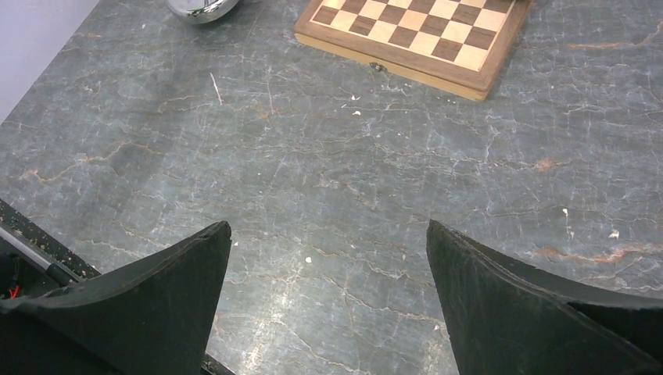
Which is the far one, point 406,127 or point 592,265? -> point 406,127
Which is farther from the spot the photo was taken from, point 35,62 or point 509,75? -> point 35,62
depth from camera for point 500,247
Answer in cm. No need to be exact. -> 36 centimetres
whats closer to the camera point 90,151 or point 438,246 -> point 438,246
